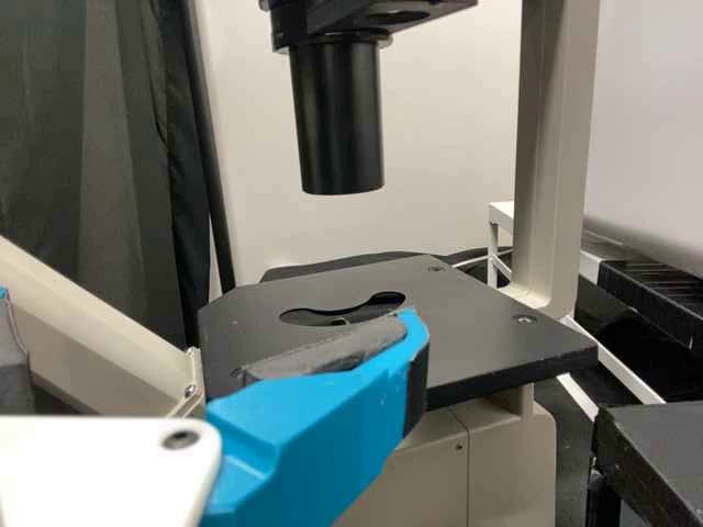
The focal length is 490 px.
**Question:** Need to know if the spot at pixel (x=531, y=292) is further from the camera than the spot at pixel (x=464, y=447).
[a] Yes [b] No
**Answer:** a

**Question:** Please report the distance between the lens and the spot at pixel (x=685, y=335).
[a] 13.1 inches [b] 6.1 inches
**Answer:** a

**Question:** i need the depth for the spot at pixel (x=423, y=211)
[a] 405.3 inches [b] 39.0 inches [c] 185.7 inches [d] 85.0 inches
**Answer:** b

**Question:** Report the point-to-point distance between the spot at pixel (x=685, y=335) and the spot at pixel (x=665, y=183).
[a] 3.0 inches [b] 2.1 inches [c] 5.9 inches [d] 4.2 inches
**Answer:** d

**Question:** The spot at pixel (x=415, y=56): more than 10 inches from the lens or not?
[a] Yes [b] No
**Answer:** a

